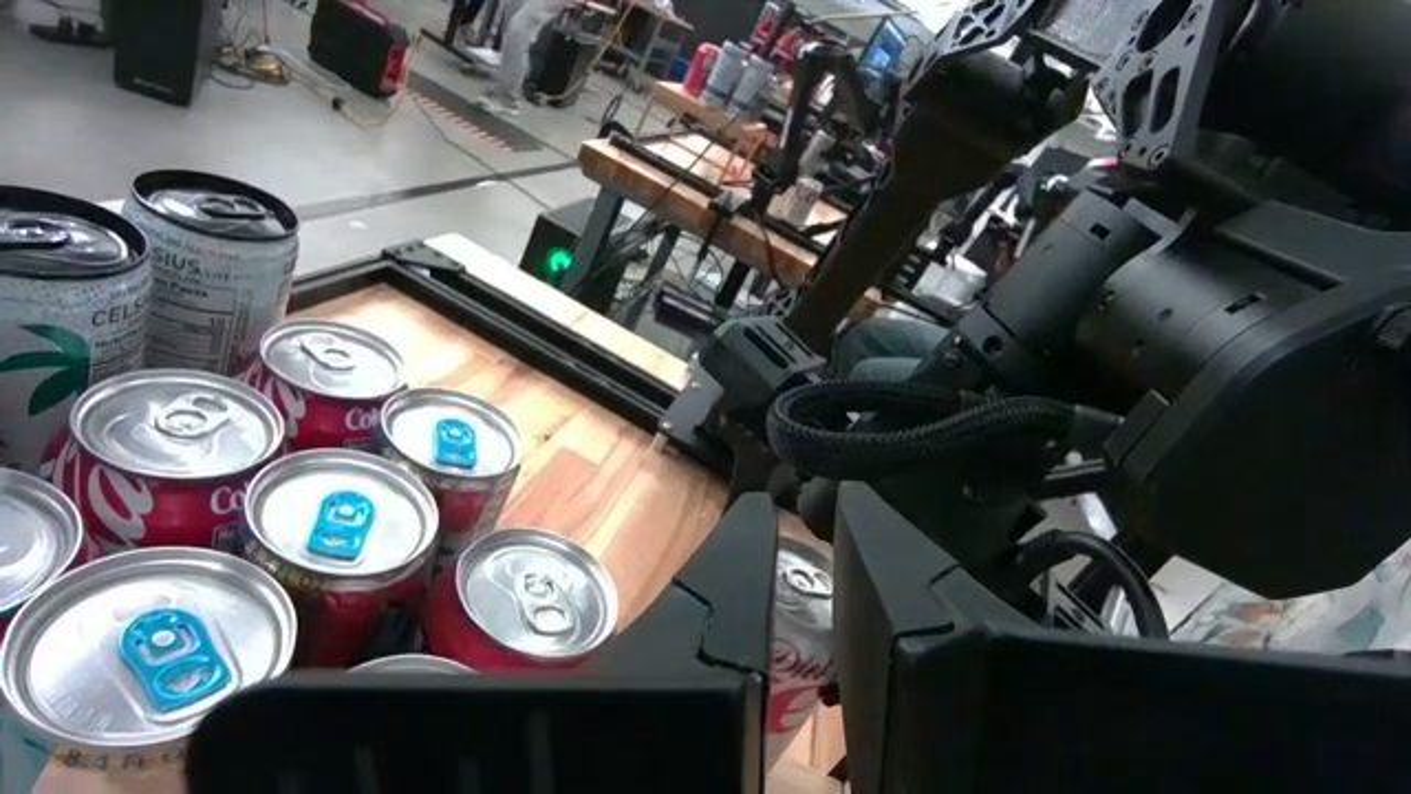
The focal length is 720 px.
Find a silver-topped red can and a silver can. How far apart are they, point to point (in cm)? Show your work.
Silver-topped red can: pixel (521, 605), depth ≈ 22.3 cm
Silver can: pixel (223, 230), depth ≈ 26.0 cm
Difference in the image plane ≈ 17.5 cm
Depth difference = 26.0 - 22.3 = 3.7 cm
Distance = √(difference in the image plane² + depth difference²) = √(17.5² + 3.7²) = 17.9 cm
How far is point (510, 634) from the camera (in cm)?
21.1
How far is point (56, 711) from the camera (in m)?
0.14
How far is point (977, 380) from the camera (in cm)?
23.2
